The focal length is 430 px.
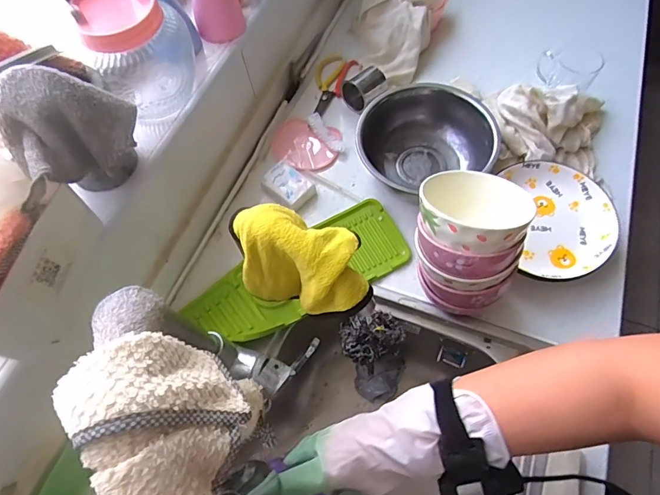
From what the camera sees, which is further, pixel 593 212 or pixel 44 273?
pixel 593 212

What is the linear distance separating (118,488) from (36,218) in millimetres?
276

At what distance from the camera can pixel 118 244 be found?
0.509m

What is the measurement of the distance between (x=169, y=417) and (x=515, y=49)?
30.95 inches

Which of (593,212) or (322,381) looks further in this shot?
(322,381)

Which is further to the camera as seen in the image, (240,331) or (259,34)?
(259,34)

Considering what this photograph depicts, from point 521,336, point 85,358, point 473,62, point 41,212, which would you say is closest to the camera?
point 85,358

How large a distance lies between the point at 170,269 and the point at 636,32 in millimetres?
888

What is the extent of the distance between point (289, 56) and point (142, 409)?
668 mm

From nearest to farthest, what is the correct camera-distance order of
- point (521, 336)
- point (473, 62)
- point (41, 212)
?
point (41, 212), point (521, 336), point (473, 62)

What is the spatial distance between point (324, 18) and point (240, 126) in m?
0.309

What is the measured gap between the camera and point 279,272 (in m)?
0.413

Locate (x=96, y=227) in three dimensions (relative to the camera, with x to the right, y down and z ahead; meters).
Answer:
(-0.248, -0.022, 0.470)

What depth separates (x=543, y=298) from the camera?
58.6 centimetres

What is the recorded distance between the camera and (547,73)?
2.289ft

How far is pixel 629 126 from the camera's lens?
70.6 cm

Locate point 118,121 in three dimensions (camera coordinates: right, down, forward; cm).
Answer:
(-20.6, -12.3, 42.7)

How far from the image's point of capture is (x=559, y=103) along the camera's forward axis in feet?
2.003

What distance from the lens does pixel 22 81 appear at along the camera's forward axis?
365 millimetres

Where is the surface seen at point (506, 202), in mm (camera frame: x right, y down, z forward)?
(185, -47, 447)

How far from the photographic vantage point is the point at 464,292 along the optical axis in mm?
477

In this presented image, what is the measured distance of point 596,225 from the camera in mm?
585

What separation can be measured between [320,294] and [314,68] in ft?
1.836
